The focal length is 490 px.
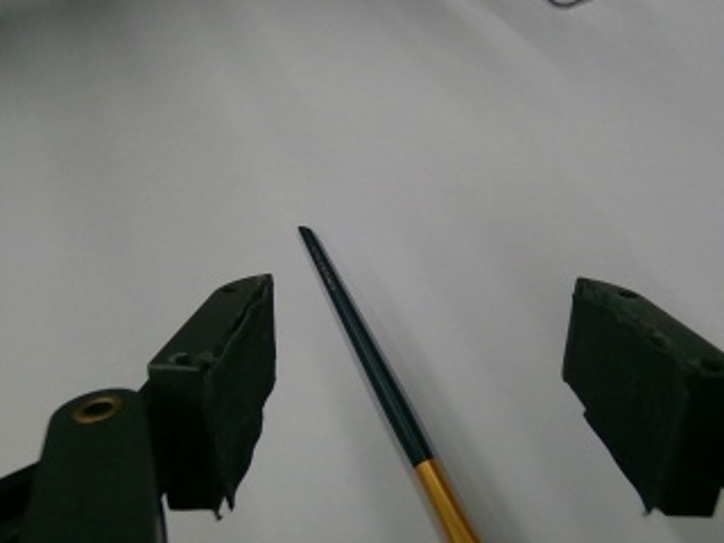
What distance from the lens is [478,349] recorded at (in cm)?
18.0

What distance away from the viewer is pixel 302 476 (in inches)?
6.47

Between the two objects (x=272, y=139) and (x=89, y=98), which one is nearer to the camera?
(x=272, y=139)

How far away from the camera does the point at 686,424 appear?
66 mm

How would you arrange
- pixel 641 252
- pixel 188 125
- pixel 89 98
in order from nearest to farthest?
pixel 641 252 → pixel 188 125 → pixel 89 98

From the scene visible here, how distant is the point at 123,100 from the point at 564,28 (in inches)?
9.99

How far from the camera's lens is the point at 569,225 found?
7.97 inches

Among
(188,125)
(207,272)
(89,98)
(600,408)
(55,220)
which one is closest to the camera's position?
(600,408)

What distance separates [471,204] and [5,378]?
20.5cm

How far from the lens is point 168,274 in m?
0.22

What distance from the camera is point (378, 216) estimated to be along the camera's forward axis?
0.714 ft

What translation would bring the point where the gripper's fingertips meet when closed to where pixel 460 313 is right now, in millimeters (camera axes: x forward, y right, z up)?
(76, 26, -9)

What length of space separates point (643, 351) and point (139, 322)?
18.9cm

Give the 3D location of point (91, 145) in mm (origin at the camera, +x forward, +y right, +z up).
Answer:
(268, -146, 68)

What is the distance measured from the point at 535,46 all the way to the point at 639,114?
0.07 meters

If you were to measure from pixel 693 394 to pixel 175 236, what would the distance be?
0.21 meters

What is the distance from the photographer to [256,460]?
0.556 ft

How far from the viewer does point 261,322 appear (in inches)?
3.50

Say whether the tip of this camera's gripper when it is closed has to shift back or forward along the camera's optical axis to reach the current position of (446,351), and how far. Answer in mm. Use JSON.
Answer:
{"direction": "forward", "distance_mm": 69}

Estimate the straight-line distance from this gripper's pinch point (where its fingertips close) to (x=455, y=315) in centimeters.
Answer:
8.0

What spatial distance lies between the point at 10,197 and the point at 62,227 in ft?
0.14

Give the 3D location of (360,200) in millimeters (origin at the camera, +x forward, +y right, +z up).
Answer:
(224, 0, 32)

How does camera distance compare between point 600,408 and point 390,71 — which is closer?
point 600,408

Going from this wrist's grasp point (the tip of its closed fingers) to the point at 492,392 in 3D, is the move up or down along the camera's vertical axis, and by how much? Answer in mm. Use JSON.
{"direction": "down", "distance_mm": 36}

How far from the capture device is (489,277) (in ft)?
0.64

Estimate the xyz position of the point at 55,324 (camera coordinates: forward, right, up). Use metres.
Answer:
(0.210, -0.130, -0.023)

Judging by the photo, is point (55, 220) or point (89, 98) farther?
point (89, 98)
